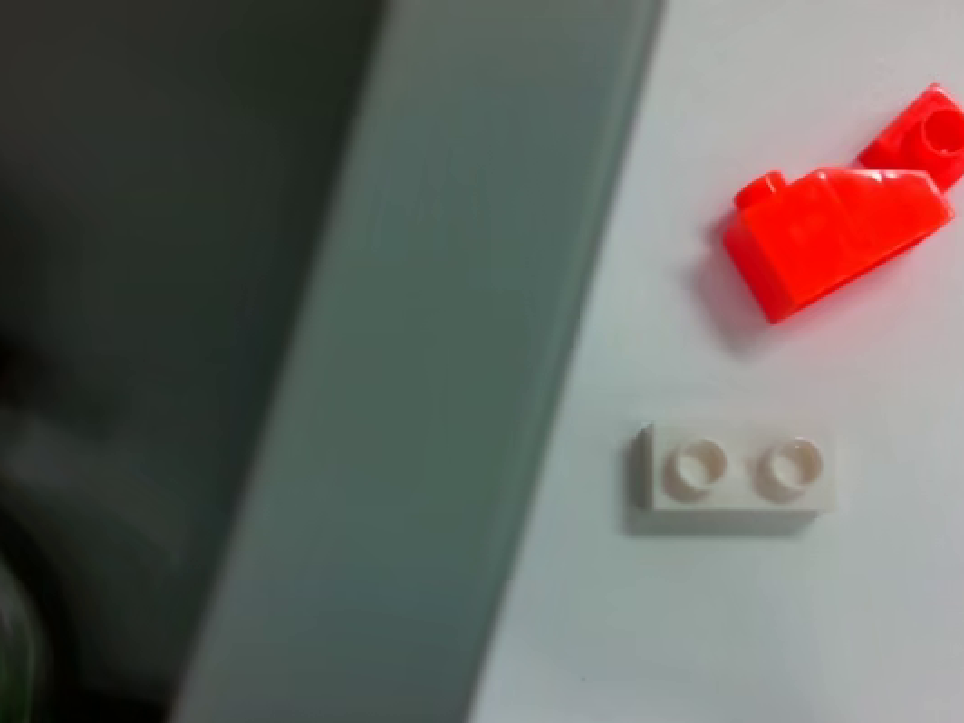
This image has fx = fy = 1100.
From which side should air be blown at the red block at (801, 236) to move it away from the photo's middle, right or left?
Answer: Left.
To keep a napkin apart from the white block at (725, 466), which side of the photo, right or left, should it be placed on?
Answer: Left.
